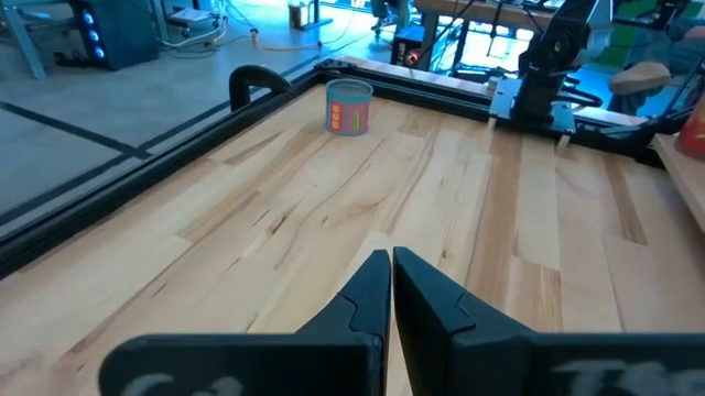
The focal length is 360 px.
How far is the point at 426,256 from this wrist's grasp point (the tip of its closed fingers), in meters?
0.23

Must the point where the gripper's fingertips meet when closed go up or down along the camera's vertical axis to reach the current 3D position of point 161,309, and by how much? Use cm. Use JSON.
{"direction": "down", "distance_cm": 6.1}

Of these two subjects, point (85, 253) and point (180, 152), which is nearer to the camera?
point (85, 253)

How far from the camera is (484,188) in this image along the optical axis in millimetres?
425

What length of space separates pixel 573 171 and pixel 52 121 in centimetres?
274.7

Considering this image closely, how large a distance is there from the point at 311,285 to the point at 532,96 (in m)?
0.45

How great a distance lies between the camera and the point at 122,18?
9.217 feet

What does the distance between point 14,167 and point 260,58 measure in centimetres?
215.7

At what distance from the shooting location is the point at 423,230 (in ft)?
1.17

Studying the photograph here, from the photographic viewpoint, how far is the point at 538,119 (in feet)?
1.77

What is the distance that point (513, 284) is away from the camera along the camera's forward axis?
1.018 feet

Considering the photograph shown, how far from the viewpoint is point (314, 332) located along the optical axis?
58mm

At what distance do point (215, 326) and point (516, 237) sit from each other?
0.29 meters

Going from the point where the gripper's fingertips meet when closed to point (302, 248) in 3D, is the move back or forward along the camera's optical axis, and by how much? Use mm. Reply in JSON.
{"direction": "forward", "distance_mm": 214}

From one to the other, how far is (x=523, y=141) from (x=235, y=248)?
0.44 m

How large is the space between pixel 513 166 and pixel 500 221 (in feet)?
0.42

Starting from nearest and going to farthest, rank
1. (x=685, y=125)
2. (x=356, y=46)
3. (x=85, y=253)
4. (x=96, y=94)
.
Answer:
(x=85, y=253)
(x=685, y=125)
(x=96, y=94)
(x=356, y=46)

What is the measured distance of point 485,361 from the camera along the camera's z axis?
0.05 m

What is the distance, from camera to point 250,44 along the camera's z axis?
145.24 inches

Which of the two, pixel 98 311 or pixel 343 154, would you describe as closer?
pixel 98 311

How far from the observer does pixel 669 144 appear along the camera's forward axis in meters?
0.46

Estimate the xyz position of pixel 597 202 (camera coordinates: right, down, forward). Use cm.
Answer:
(28.6, 0.2, 41.9)

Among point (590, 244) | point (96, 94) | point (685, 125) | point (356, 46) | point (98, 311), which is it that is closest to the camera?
point (98, 311)

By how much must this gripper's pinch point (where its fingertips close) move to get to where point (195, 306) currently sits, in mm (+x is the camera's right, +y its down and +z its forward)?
(-130, 60, 157)

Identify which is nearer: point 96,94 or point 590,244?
point 590,244

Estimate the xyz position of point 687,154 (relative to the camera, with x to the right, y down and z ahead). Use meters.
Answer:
(0.404, -0.057, 0.431)

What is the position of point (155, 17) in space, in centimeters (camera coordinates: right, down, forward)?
(-186.9, -172.5, 329.7)
